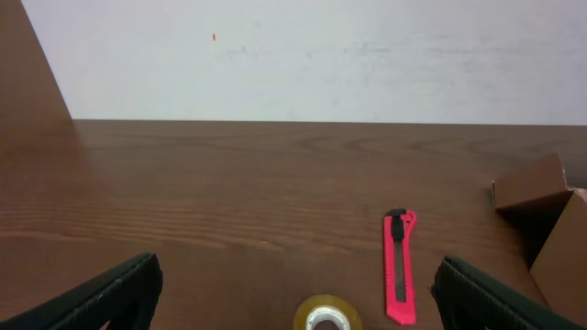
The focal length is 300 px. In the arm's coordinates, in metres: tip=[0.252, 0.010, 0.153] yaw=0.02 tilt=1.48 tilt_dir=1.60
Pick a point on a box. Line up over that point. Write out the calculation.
Box: at (543, 205)
Spot straight below the gripper: below the picture
Error right in the picture: about 0.245 m
Error up in the picture: about 0.168 m
Picture right, in the arm's axes = (cos(yaw), sin(yaw)) = (cos(0.02), sin(0.02)) = (1.000, 0.020)
Picture up, in the arm's axes = (-sin(yaw), cos(yaw)) = (-0.020, 1.000)
Move = error right * picture right + error up * picture up = 0.245 * (1.000, 0.020) + 0.168 * (-0.020, 1.000) = (0.242, 0.173) m
Target = tip + move = (0.252, 0.010) + (0.242, 0.173) = (0.494, 0.183) m
Length of the move = sqrt(0.242^2 + 0.173^2) = 0.297 m
Lined up to begin with (within 0.02 m)? 0.297 >= 0.02, so no
